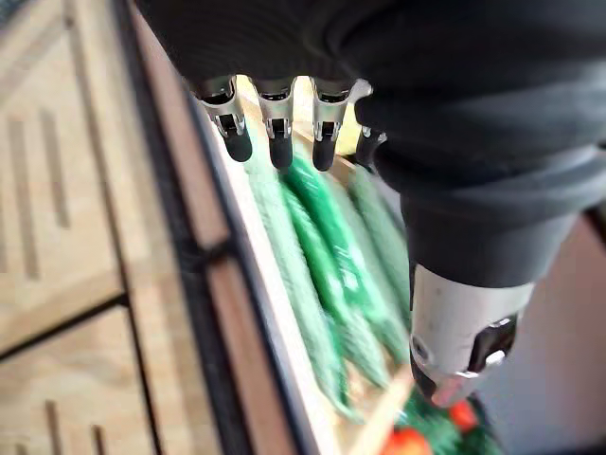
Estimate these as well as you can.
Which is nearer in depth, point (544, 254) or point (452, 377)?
point (544, 254)
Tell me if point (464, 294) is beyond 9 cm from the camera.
nope
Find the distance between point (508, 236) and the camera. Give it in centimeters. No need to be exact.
6 cm
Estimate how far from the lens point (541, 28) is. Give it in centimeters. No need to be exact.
4 cm
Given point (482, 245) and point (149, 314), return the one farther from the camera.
point (149, 314)
